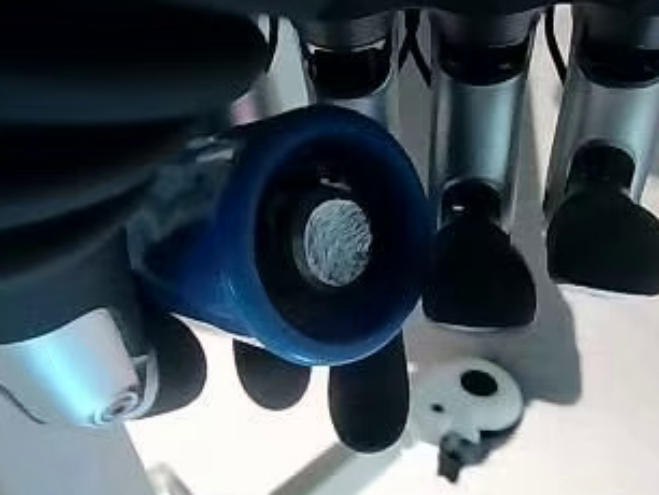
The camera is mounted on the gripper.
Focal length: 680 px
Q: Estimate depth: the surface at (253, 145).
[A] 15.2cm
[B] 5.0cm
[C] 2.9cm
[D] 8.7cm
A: [D]
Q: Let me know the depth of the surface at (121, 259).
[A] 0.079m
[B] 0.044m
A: [A]
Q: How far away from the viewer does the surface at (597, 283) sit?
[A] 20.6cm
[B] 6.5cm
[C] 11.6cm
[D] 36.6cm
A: [C]
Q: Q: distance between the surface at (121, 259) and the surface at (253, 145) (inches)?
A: 0.8in.
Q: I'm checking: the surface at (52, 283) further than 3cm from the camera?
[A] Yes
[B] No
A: [A]
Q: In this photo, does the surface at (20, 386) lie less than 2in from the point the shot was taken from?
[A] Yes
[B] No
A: [B]
